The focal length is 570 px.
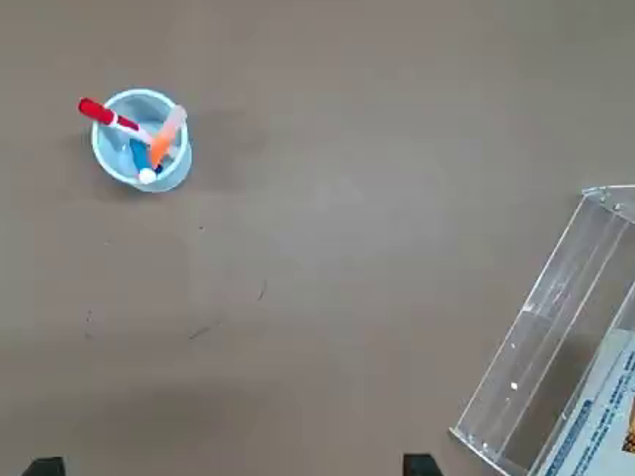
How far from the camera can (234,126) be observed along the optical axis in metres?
0.638

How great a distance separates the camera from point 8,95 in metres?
0.613

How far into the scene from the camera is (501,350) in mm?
656

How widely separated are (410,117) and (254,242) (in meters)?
0.226

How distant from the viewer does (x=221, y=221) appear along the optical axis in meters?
0.631

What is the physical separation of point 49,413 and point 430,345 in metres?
0.431

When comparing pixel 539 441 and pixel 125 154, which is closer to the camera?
pixel 125 154

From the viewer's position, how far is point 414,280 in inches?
25.59

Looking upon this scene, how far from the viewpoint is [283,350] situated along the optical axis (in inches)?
24.86

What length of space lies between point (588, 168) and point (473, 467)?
364 mm

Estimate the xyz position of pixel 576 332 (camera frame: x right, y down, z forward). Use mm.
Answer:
(292, 107, 665)

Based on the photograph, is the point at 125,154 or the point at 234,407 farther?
the point at 234,407

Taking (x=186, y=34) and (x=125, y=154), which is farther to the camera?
(x=186, y=34)

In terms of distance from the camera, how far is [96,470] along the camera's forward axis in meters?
0.603

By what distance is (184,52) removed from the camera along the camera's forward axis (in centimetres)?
63.6

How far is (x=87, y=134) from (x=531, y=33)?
0.515 m

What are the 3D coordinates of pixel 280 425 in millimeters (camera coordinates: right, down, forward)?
(-41, 209, 627)

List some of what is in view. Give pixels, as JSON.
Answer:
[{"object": "rack", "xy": [601, 347]}, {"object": "clear pen cup", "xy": [140, 146]}]
